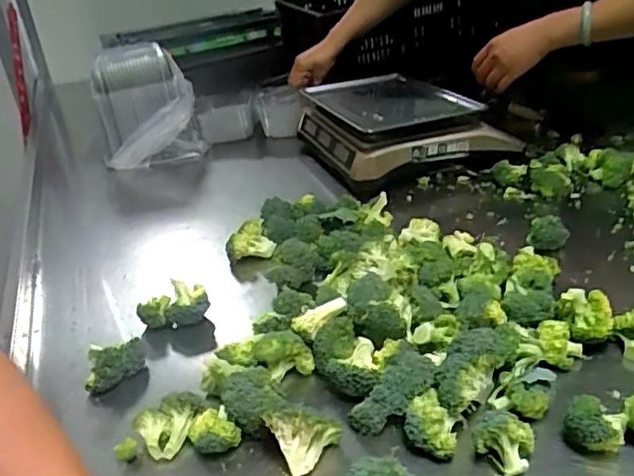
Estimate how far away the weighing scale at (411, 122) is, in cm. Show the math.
Edge pixels: (299, 90), (525, 145)
Physical size ≈ 45.0 cm
Size in pixels = √((525 − 299)² + (145 − 90)²) = 233 px
Focal length ≈ 590 px
Depth = focal length × physical size ÷ size in pixels = 590 × 45.0 ÷ 233 = 113.9 cm
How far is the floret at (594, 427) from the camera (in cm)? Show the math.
Edge pixels: (562, 422), (627, 422)
Physical size ≈ 5.6 cm
Size in pixels = 627 − 562 = 65 px
Depth = focal length × physical size ÷ size in pixels = 590 × 5.6 ÷ 65 = 50.8 cm
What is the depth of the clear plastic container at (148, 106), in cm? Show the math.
Edge pixels: (134, 44), (158, 164)
Physical size ≈ 25.5 cm
Size in pixels = √((158 − 134)² + (164 − 44)²) = 122 px
Depth = focal length × physical size ÷ size in pixels = 590 × 25.5 ÷ 122 = 123.3 cm
